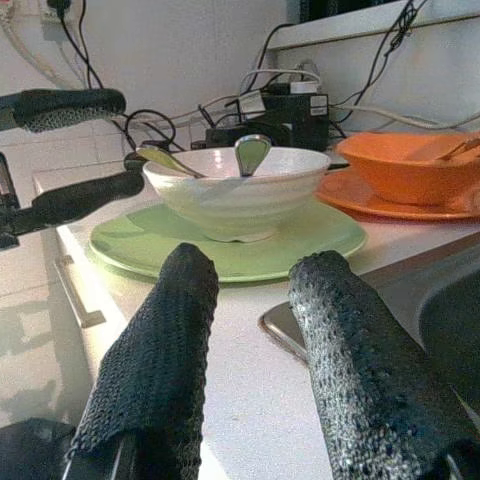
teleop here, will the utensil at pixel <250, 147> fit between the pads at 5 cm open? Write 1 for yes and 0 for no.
1
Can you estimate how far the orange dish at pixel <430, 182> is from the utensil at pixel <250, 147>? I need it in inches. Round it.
9 in
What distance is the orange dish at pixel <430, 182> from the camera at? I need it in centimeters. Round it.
38 cm
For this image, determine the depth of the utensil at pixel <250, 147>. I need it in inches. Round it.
10 in
